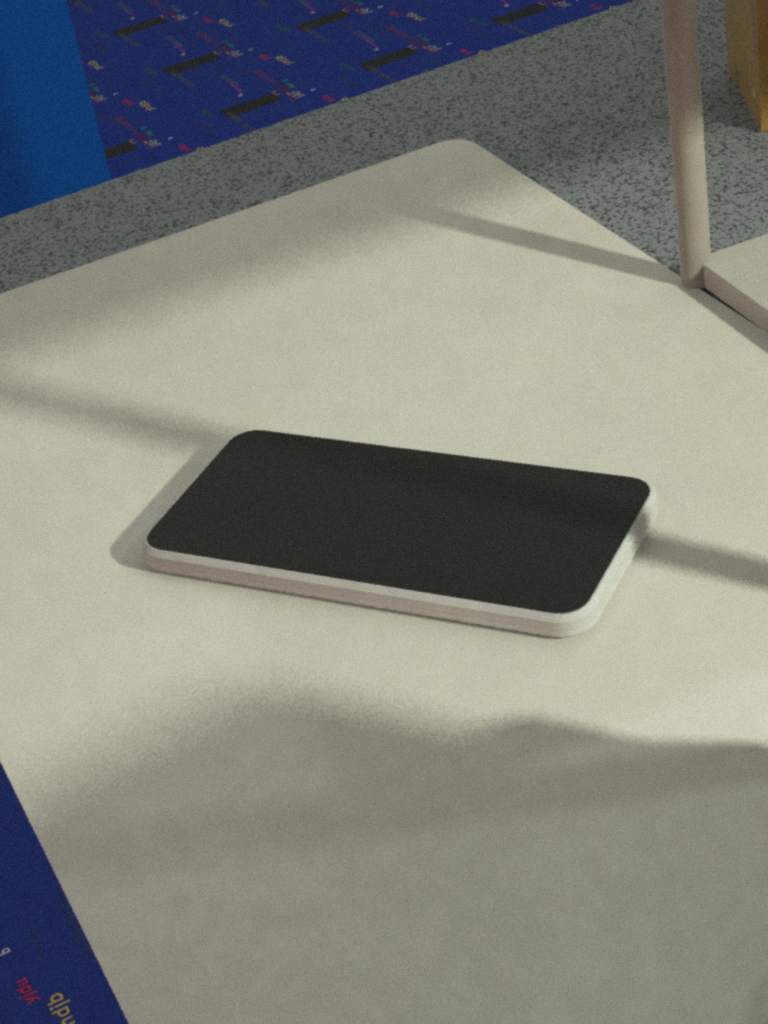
[request] Length of the straight line joining the phone near 408,530 and the spot at 470,383 (m)?
[reply] roughly 0.096 m
[request] depth of the phone near 408,530
I need it in m.
[reply] roughly 0.560 m
[request] I want the one farther from the camera, the spot at 277,483 or the spot at 421,1018.
[reply] the spot at 277,483
[request] how much further is the spot at 470,383 than the spot at 542,933 from the cam
I need it in m.
[reply] roughly 0.205 m
[request] I need to know if the spot at 162,168 is closer than 0.6 m to the camera. (Y/N)
[reply] N
[request] Compared with the spot at 216,247, is the spot at 288,435 closer to the camera? (Y/N)
[reply] Y
